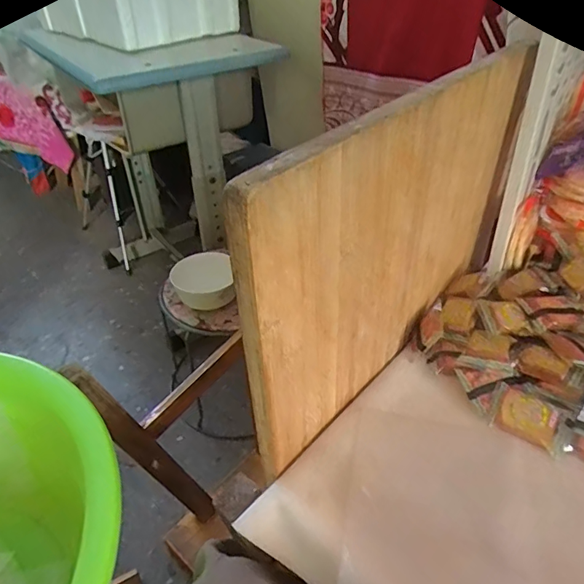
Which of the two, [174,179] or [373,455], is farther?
[174,179]

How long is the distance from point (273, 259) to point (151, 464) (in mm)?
522

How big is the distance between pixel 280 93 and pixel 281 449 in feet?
3.515

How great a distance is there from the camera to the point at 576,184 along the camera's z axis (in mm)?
519

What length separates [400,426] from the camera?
1.423ft

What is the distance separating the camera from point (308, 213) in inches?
11.33

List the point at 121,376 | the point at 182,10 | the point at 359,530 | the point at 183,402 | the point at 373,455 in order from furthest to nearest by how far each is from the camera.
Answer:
the point at 121,376
the point at 182,10
the point at 183,402
the point at 373,455
the point at 359,530

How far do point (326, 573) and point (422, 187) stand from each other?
1.032 ft

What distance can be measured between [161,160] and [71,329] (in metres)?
0.558

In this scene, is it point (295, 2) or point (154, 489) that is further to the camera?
point (295, 2)

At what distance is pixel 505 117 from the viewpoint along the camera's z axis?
480mm

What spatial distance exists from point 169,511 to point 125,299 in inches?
24.95

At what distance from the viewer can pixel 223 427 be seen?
3.258 ft

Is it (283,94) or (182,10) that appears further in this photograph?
(283,94)

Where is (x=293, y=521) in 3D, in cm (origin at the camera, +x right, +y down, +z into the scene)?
(0.1, 18.1, 36.4)

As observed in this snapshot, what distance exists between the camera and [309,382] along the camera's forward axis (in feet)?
1.263

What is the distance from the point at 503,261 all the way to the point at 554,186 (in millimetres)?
103

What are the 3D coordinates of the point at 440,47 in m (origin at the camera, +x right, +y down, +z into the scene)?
(0.250, -0.412, 0.778)

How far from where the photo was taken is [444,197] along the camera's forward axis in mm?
449

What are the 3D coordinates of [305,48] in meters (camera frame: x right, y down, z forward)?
(0.035, -0.637, 1.209)

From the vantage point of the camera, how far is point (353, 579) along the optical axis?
0.328 meters

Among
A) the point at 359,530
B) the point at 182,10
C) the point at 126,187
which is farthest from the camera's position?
the point at 126,187

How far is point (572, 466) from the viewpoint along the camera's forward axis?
39.5cm
